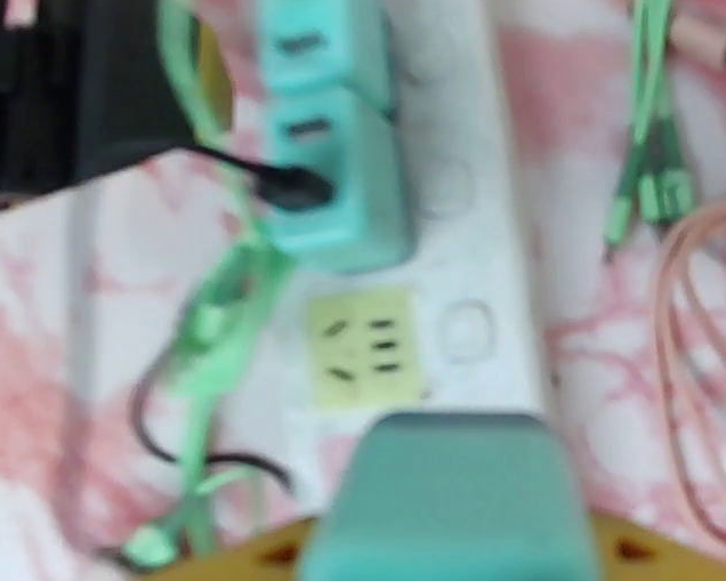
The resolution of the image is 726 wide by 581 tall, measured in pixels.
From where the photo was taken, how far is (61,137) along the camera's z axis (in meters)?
0.184

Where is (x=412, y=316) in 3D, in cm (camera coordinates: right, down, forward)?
(1.4, 0.7, 21.8)

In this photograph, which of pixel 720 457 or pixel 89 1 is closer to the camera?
pixel 89 1

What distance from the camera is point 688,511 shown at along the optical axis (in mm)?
209

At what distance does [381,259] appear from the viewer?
207 mm

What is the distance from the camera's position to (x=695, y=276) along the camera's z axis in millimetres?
219

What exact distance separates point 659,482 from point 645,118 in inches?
4.45

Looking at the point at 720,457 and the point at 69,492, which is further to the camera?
the point at 69,492

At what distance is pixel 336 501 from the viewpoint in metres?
0.074

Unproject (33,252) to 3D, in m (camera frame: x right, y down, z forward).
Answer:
(-0.147, -0.012, 0.314)

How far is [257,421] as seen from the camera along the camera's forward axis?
26.5 centimetres

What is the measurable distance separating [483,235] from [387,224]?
32 millimetres

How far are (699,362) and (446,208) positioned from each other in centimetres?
9.0

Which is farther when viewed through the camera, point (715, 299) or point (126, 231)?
point (126, 231)

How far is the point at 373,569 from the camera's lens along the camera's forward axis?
0.207 ft

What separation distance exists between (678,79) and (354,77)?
0.367 ft

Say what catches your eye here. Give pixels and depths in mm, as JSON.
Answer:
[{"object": "yellow socket", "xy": [361, 350], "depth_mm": 222}]

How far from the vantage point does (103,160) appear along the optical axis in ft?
0.601
